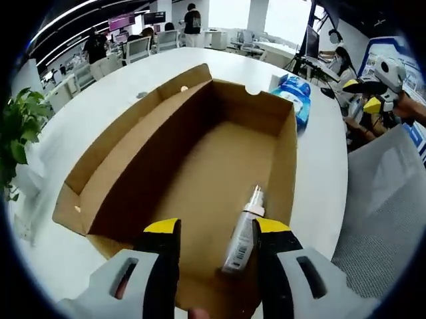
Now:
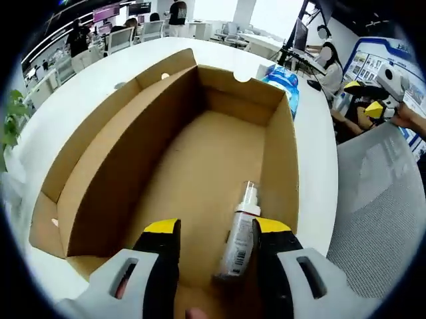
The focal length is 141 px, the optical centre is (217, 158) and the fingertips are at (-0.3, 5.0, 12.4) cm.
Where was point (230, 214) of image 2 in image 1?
[237, 212]
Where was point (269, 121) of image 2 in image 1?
[279, 131]
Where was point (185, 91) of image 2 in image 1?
[203, 102]
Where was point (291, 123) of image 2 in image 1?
[295, 133]
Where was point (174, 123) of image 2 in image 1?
[193, 132]
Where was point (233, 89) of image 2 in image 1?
[246, 101]
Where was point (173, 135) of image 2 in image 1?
[192, 143]
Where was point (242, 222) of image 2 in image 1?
[247, 221]
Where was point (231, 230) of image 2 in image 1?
[236, 227]
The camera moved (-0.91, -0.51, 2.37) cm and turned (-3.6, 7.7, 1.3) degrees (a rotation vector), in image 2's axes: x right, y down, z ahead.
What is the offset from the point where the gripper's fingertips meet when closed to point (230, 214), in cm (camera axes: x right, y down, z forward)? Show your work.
In image 1: (237, 212)
Lens distortion: too large to triangulate
Depth by eye ≈ 16.5 cm
Right of the camera ≈ 1.5 cm
Down from the camera ≈ 6.9 cm
From the fingertips = (right, down, depth) - fingertips = (1.5, 6.9, 16.5) - (-0.3, 5.0, 12.4) = (1.8, 1.9, 4.1) cm
Between the fingers? no
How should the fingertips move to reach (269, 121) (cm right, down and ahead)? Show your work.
In image 1: (279, 131)
Lens distortion: too large to triangulate
Depth by eye ≈ 24.4 cm
Right of the camera ≈ 9.6 cm
Down from the camera ≈ -6.8 cm
From the fingertips = (right, down, depth) - fingertips = (9.6, -6.8, 24.4) - (-0.3, 5.0, 12.4) = (9.9, -11.8, 12.0) cm
Between the fingers? no
